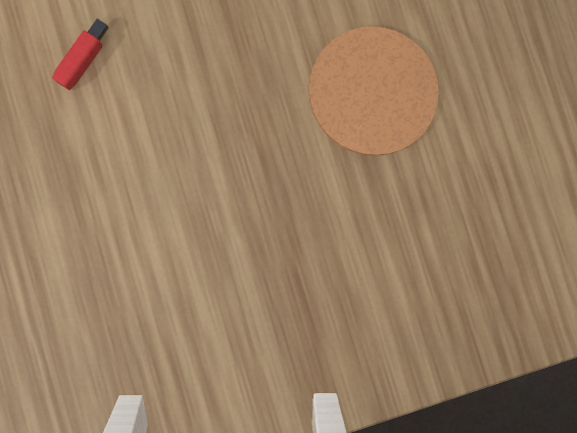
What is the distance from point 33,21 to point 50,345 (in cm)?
22.0

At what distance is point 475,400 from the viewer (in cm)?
85.7

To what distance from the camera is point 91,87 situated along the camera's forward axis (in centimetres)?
34.3

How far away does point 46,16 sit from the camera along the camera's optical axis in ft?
1.130

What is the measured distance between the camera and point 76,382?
0.329 m

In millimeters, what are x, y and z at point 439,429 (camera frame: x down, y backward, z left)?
(331, -791, -235)

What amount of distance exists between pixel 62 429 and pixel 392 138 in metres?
0.294

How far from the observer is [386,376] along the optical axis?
0.345 metres

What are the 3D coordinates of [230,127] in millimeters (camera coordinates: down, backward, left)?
(-62, -349, 40)

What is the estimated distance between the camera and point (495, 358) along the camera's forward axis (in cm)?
35.2

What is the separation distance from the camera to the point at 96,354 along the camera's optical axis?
331 mm

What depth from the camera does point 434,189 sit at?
357 millimetres

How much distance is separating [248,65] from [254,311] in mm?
171

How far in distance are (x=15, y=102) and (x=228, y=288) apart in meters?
0.192
